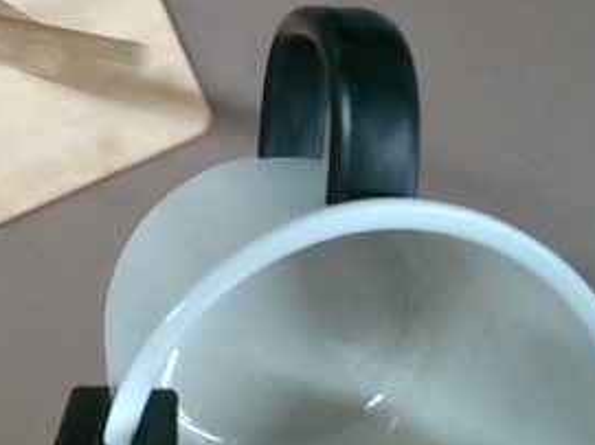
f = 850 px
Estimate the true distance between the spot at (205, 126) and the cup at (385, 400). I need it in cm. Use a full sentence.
The cup at (385, 400) lies at a distance from the spot at (205, 126) of about 31.4 centimeters.

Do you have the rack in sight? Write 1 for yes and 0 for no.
0

